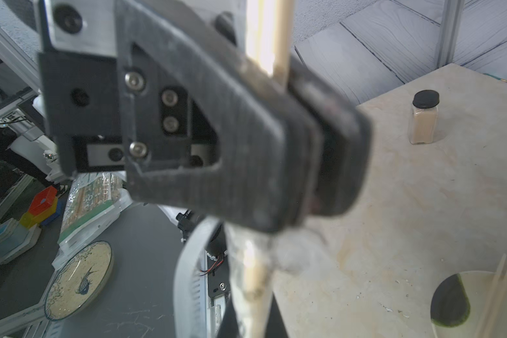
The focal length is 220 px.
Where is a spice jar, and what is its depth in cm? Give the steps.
Position in the image: (425, 112)
Endpoints: (419, 143), (428, 89)
Apparent size = √((428 − 419)² + (143 − 89)²) = 55 px
Physical size ≈ 10.8 cm
Depth = focal length × physical size / apparent size = 220 × 10.8 / 55 = 43.2 cm
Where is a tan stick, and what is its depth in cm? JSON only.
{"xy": [501, 265], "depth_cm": 31.0}
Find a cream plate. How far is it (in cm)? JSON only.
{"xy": [80, 280], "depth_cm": 54.8}
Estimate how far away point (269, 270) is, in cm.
6.8
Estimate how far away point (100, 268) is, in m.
0.553
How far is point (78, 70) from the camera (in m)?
0.077
